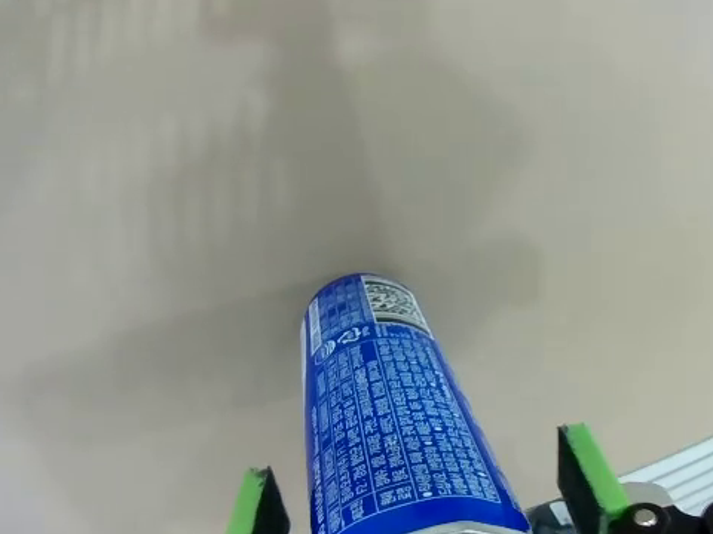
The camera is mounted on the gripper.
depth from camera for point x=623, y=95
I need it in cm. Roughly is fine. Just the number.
21
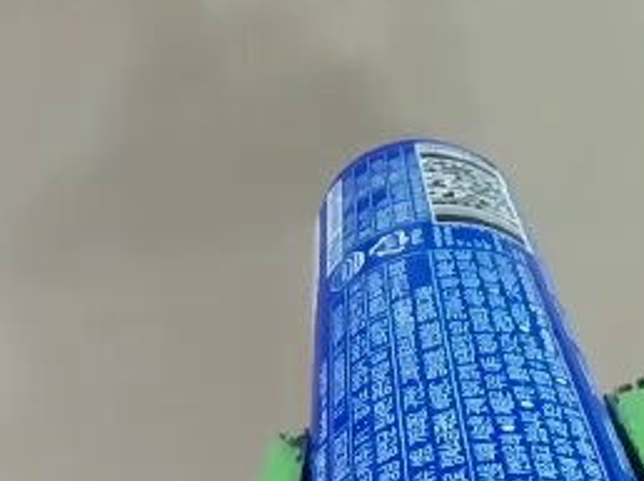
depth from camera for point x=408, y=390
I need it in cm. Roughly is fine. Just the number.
12
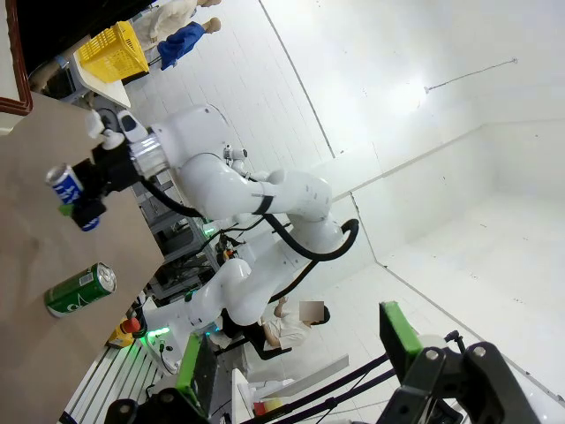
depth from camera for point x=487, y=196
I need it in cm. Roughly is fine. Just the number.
479
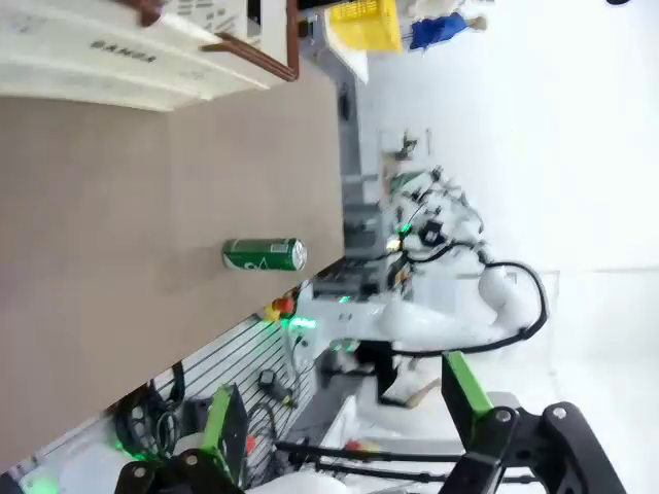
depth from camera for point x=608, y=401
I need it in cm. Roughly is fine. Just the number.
286
